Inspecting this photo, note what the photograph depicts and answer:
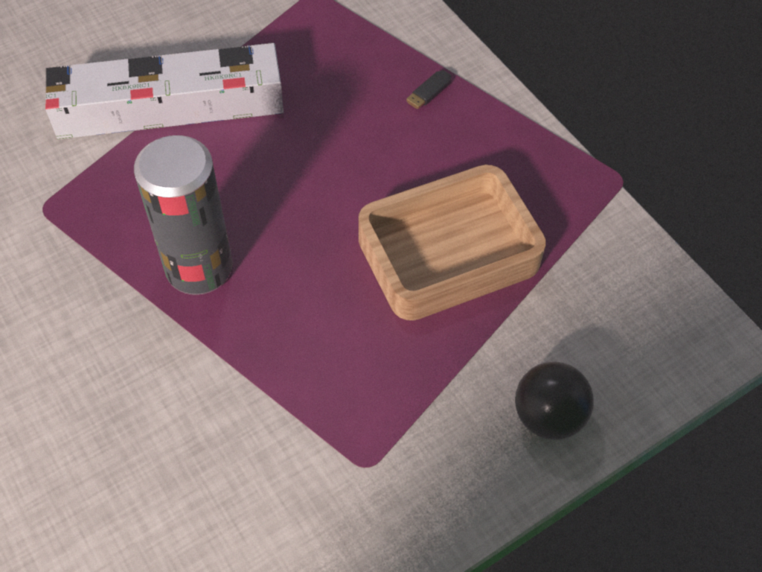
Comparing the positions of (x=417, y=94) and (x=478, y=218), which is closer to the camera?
(x=478, y=218)

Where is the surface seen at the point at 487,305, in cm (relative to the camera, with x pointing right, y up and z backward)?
(8.3, -1.5, -78.2)

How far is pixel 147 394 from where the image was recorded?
0.739 meters

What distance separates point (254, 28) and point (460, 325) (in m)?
0.365

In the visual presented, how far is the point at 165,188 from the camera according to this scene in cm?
67.0

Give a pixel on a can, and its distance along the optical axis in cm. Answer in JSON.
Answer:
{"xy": [184, 213], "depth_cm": 68.9}

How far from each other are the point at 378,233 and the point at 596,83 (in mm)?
1078

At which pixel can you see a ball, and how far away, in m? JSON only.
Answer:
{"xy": [554, 401], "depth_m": 0.684}

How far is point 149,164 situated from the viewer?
680mm

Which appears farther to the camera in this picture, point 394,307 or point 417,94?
point 417,94

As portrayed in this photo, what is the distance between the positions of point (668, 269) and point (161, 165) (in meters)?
0.405

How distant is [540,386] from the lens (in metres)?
0.690

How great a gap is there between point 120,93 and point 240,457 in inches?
13.03

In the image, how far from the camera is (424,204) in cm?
81.4

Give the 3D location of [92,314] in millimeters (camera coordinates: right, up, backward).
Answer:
(-222, -22, -774)

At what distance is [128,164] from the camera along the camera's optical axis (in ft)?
2.788

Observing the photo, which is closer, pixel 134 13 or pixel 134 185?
pixel 134 185

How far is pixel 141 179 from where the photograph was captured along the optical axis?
67.6 centimetres

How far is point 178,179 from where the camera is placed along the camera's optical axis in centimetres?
67.4
